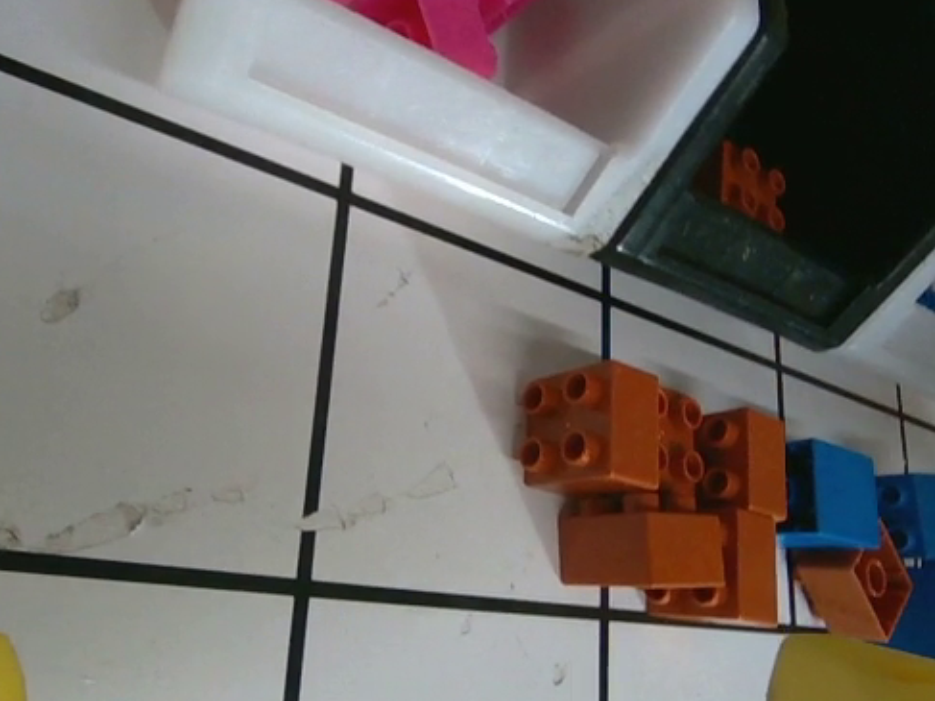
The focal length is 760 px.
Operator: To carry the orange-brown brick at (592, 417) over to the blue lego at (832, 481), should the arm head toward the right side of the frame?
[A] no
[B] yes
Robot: B
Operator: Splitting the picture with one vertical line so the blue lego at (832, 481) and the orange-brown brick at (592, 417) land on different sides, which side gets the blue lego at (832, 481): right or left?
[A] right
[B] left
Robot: A
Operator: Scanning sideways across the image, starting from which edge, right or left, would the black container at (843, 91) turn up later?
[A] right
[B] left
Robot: B
